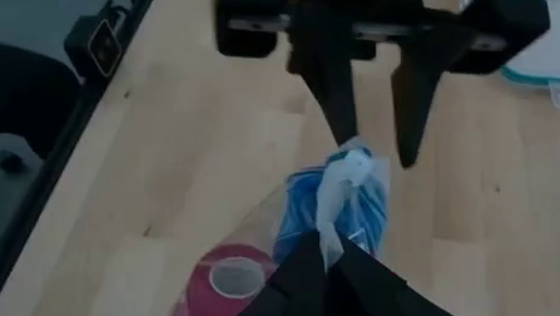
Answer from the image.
(1) Which is farther from the spot the photo was taken from, pixel (x=293, y=271) or pixel (x=163, y=9)?
A. pixel (x=293, y=271)
B. pixel (x=163, y=9)
Solution: B. pixel (x=163, y=9)
(2) Estimate depth: pixel (x=143, y=252).
A. 1.7 in
B. 3.3 in
C. 6.5 in
D. 12.6 in
Solution: D. 12.6 in
(3) Find the depth of pixel (x=287, y=105).
A. 76.8 in
B. 166.6 in
C. 16.3 in
D. 35.4 in
Solution: C. 16.3 in
(4) depth from camera for pixel (x=127, y=216)
A. 27.6 in
B. 6.5 in
C. 13.4 in
D. 57.0 in
Solution: C. 13.4 in
(5) How far away does pixel (x=387, y=79) sit from the point where this was shot?
A. 28.5 in
B. 17.2 in
Solution: B. 17.2 in
